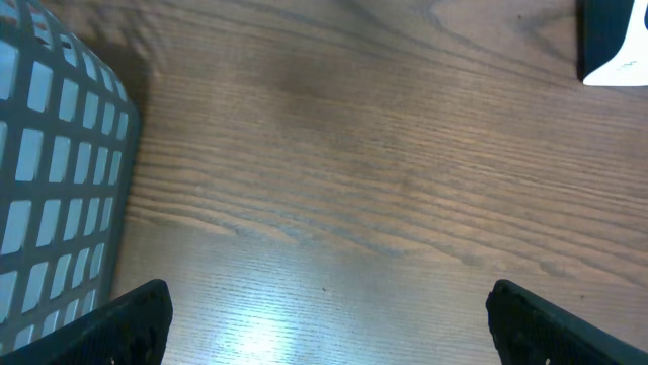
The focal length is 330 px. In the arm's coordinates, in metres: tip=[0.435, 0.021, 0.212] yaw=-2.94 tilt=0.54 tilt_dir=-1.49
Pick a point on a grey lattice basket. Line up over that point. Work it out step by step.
Grey lattice basket: pixel (68, 115)
Going straight down, the gripper lands at: (307, 237)
Offset right in the picture ~ -0.142 m
Offset up in the picture ~ 0.078 m
Picture right, in the arm's axes = (cos(yaw), sin(yaw)) = (cos(-2.94), sin(-2.94)) = (-0.980, -0.200)
Picture up, in the arm's axes = (-sin(yaw), cos(yaw)) = (0.200, -0.980)
Move = offset right * picture right + offset up * picture up = -0.142 * (-0.980, -0.200) + 0.078 * (0.200, -0.980) = (0.155, -0.048) m
New position = tip + move = (0.435, 0.021) + (0.155, -0.048) = (0.590, -0.027) m
Distance to move = sqrt(0.155**2 + (-0.048)**2) = 0.162 m
Lined up to begin with (within 0.02 m)? 0.162 >= 0.02, so no
